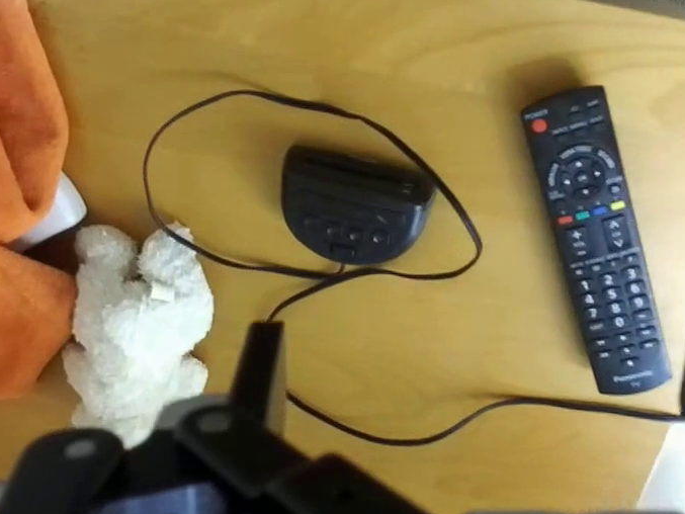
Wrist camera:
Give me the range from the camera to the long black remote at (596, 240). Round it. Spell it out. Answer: forty-six centimetres
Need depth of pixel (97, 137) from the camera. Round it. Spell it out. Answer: fifty-one centimetres
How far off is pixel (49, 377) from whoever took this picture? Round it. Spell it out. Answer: sixty centimetres
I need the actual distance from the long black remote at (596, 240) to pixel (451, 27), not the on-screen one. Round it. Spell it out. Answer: sixteen centimetres
